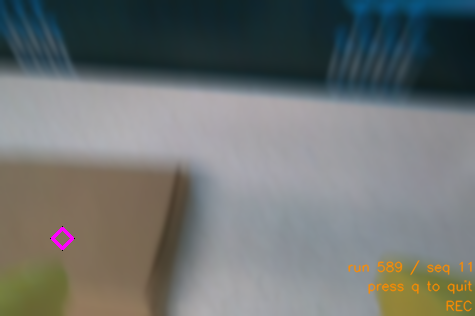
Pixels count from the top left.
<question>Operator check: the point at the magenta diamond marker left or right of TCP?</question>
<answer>left</answer>
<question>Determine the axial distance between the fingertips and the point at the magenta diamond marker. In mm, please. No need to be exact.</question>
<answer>180</answer>
